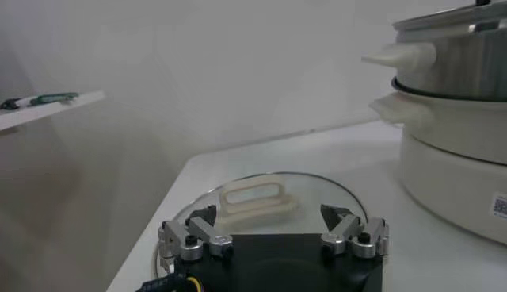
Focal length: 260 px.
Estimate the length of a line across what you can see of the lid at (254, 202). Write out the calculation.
True size ≈ 26.7 cm
Edges: (190, 204), (359, 201)
Size in pixels = √((359 − 190)² + (204 − 201)²) = 169 px
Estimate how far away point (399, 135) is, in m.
0.539
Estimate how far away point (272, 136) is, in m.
0.666
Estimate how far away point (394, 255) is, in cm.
26.6
